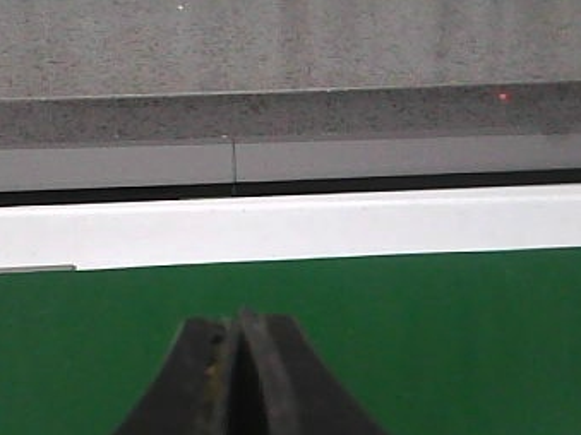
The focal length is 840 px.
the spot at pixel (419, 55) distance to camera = 68.0 centimeters.
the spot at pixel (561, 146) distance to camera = 68.6 centimeters.
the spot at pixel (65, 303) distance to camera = 46.8 centimeters.
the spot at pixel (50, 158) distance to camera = 65.9 centimeters.
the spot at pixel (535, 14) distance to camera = 75.6 centimeters.
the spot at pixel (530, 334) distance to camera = 44.9 centimeters.
